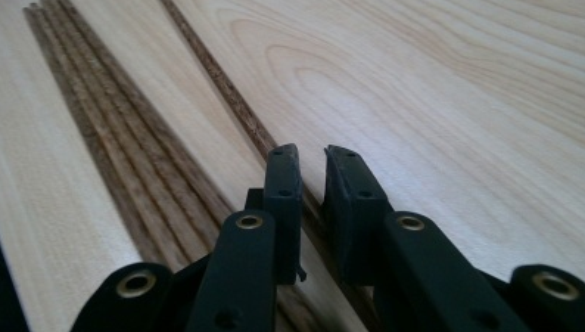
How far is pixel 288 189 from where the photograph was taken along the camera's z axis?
77mm

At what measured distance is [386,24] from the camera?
154 mm

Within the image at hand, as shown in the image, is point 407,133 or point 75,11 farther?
point 75,11

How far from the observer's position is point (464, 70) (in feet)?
0.447

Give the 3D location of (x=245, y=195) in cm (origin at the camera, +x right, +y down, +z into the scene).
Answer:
(-1.8, 1.1, 12.0)

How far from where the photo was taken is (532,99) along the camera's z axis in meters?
0.126

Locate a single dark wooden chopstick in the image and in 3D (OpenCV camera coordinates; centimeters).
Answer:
(217, 74), at (-3.6, -4.4, 15.1)

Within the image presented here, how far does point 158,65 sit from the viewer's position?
15.9 centimetres

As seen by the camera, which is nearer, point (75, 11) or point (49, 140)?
point (49, 140)

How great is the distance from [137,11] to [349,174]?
0.172 metres

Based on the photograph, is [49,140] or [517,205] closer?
[517,205]

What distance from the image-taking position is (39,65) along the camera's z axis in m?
0.170

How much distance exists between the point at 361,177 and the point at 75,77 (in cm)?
15.6

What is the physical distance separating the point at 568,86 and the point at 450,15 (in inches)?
2.29

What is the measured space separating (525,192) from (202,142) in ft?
0.394

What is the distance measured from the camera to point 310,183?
0.340 ft

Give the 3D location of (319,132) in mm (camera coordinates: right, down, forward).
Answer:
(11, -14, 129)

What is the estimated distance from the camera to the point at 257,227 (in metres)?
0.068
